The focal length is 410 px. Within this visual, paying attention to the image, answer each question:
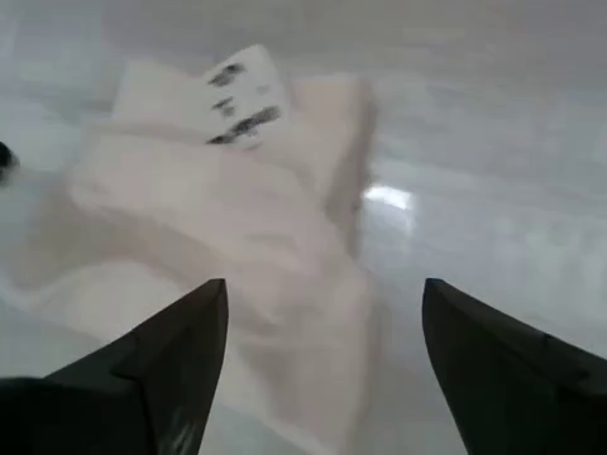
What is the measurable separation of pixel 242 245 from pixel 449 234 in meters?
0.083

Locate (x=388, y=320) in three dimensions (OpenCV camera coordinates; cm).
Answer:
(3.3, 3.7, 16.3)

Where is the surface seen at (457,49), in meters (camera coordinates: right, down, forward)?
(0.065, -0.075, 0.175)

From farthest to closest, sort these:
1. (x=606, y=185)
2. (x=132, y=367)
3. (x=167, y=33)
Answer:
(x=167, y=33) → (x=606, y=185) → (x=132, y=367)

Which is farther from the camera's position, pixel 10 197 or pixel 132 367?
pixel 10 197

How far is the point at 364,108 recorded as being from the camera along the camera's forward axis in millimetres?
177

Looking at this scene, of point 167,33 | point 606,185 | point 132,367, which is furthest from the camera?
point 167,33

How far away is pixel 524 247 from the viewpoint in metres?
0.156

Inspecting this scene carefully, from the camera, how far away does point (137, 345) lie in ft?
0.220

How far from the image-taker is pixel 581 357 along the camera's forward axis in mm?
68

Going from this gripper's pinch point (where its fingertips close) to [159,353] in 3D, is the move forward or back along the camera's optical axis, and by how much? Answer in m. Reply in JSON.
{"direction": "back", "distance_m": 0.042}

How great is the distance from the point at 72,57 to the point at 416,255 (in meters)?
0.216

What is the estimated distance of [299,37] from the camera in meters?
0.194

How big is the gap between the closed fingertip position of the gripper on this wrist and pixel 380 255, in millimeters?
64

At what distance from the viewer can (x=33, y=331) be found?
202 millimetres

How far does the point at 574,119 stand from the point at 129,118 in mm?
198

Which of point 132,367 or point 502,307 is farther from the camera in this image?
point 502,307

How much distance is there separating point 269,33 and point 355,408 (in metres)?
0.172

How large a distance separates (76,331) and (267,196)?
11.9 cm

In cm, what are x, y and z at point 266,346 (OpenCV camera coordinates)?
(-1.5, 4.7, 16.1)

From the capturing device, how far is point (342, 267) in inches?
6.46

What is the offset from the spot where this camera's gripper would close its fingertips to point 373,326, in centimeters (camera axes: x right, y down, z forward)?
(2.2, 2.0, 5.2)

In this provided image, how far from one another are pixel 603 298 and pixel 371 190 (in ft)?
0.298

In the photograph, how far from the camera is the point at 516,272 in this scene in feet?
0.508

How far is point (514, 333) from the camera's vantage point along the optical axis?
7.8 cm

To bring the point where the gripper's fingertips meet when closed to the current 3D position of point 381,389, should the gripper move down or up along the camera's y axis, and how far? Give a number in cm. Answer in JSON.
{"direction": "down", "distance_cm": 4.4}
